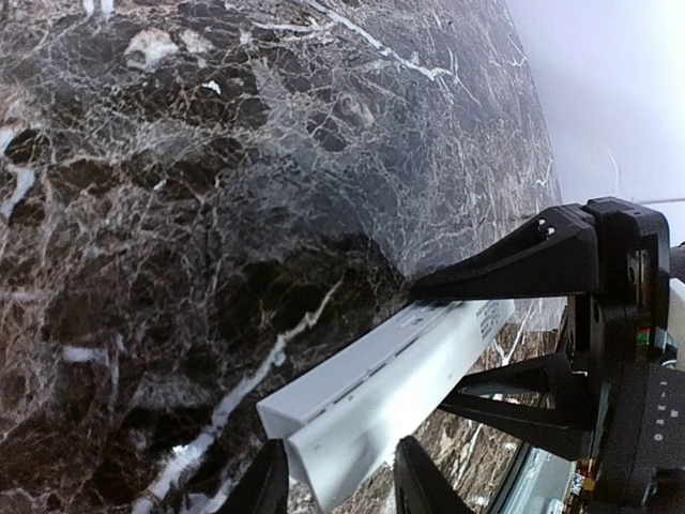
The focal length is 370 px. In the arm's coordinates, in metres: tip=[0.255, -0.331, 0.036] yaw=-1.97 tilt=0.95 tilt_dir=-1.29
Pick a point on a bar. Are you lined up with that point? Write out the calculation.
Bar: pixel (397, 364)
Where the gripper would land if it went straight down: (342, 453)
Error right in the picture ~ 0.022 m
Error up in the picture ~ 0.023 m
Picture right, in the arm's axes = (cos(yaw), sin(yaw)) = (cos(-1.97), sin(-1.97)) = (-0.389, -0.921)
Picture up, in the arm's axes = (-sin(yaw), cos(yaw)) = (0.921, -0.389)
Move = error right * picture right + error up * picture up = 0.022 * (-0.389, -0.921) + 0.023 * (0.921, -0.389) = (0.013, -0.029) m
Target = tip + move = (0.255, -0.331) + (0.013, -0.029) = (0.268, -0.360) m
Length of the move = sqrt(0.013**2 + (-0.029)**2) = 0.032 m
Lined up (within 0.02 m)? 0.032 >= 0.02, so no
